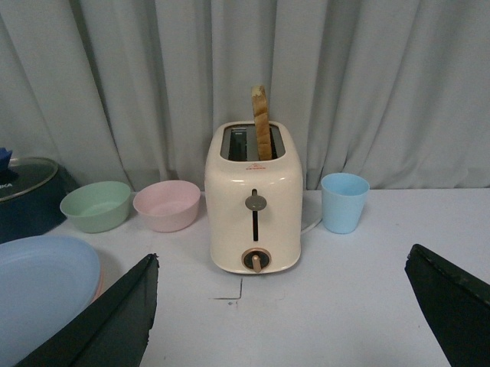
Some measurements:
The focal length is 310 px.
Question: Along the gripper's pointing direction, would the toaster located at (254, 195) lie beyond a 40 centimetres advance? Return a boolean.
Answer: false

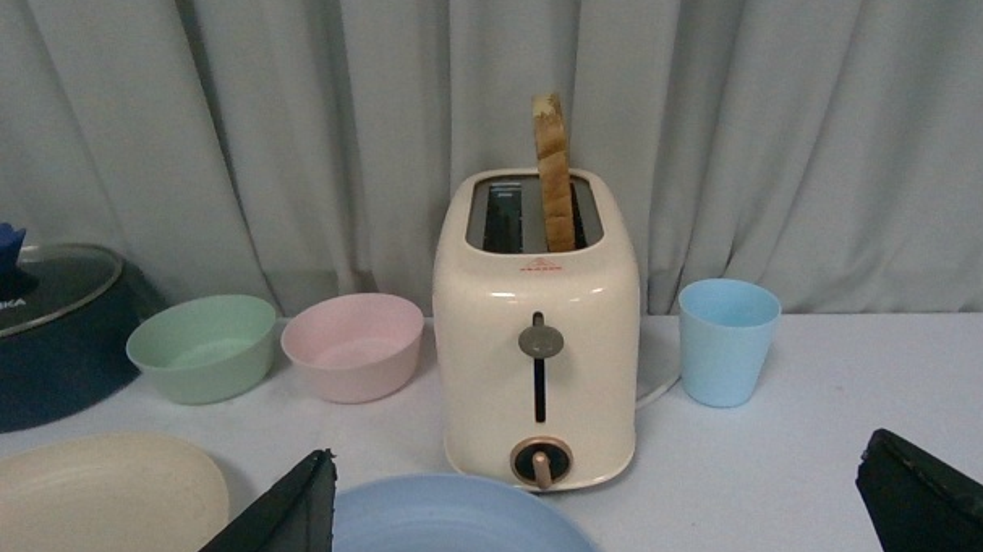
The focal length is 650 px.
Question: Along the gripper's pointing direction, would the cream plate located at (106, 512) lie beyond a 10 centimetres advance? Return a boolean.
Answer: true

